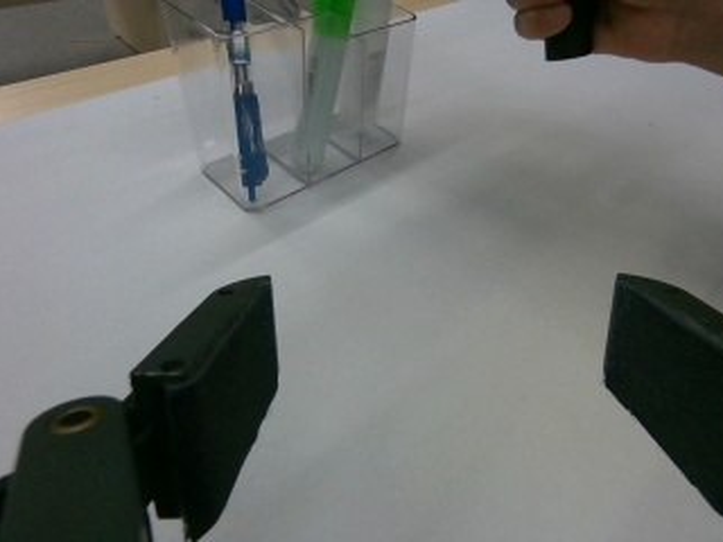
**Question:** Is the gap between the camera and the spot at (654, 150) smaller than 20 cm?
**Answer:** no

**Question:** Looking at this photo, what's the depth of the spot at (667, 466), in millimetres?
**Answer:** 192 mm

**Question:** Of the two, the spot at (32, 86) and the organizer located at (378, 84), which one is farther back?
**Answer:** the spot at (32, 86)

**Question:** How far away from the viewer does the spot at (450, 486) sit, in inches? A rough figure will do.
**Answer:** 7 in

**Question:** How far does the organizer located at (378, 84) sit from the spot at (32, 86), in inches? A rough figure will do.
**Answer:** 12 in

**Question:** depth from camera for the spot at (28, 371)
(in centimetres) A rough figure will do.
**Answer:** 22 cm

